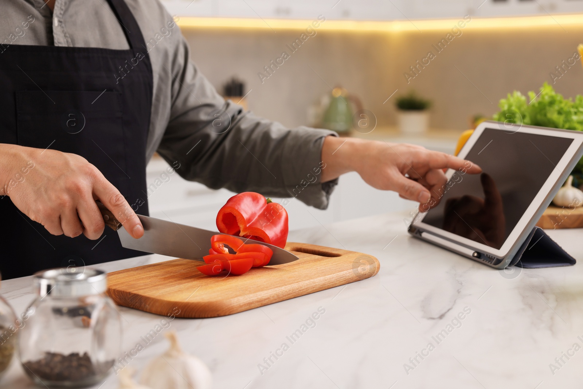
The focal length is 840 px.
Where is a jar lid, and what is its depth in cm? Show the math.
Position in the image: (70, 281)
Edges: (34, 283), (106, 281)
Size in pixels = √((106 - 34)² + (283 - 281)²) = 72 px
Physical size ≈ 6.1 cm
Depth = focal length × physical size / size in pixels = 840 × 6.1 / 72 = 71.2 cm
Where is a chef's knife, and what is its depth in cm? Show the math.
Position in the image: (177, 238)
Edges: (106, 224), (297, 257)
Size in pixels = √((297 - 106)² + (257 - 224)²) = 194 px
Physical size ≈ 23.3 cm
Depth = focal length × physical size / size in pixels = 840 × 23.3 / 194 = 100.9 cm
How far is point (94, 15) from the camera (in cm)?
124.3
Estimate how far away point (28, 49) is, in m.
1.16
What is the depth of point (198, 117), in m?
1.37
